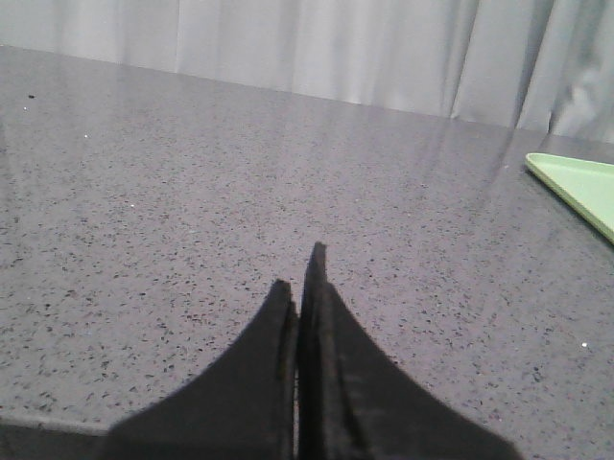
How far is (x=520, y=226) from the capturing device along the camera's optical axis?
1.303 feet

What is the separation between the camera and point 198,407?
64 millimetres

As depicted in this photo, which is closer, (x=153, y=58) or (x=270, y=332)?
(x=270, y=332)

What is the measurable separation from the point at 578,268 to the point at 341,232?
0.570 feet

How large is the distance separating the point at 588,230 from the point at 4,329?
43.0 cm

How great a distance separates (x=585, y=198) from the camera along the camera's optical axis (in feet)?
1.588

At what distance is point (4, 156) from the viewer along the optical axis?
371 mm

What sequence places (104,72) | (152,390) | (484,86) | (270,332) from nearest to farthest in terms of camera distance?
(270,332), (152,390), (104,72), (484,86)

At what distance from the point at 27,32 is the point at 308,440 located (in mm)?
845

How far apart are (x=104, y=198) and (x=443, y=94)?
58.0 centimetres

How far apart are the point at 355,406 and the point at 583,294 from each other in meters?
0.301

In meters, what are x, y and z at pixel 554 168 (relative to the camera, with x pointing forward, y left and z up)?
(0.573, -0.298, 0.049)

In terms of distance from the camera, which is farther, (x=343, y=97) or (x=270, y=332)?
(x=343, y=97)

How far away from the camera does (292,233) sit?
0.328m

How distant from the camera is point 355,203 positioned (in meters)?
0.391

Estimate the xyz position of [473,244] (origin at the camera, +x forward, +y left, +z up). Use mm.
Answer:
(352, -124, -27)

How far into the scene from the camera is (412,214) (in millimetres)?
389

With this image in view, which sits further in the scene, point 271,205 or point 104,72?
point 104,72

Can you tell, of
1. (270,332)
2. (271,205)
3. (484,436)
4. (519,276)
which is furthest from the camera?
(271,205)

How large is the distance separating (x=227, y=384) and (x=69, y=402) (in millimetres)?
143

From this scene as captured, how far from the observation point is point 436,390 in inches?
8.72

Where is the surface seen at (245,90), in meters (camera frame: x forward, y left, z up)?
(0.724, 0.096, 0.182)

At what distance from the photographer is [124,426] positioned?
0.058 m
